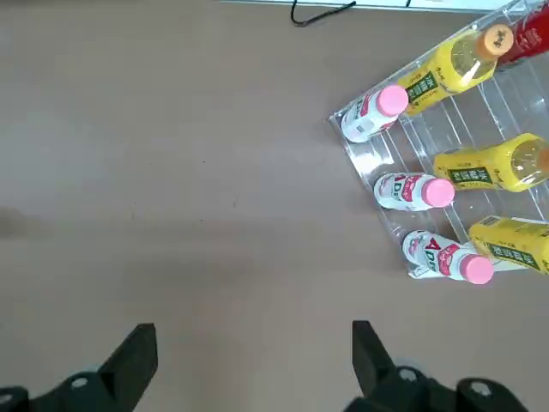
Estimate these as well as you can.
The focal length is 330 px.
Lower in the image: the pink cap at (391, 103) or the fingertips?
In the image, the fingertips appear lower than the pink cap at (391, 103).
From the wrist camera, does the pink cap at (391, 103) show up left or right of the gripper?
Easy: right.
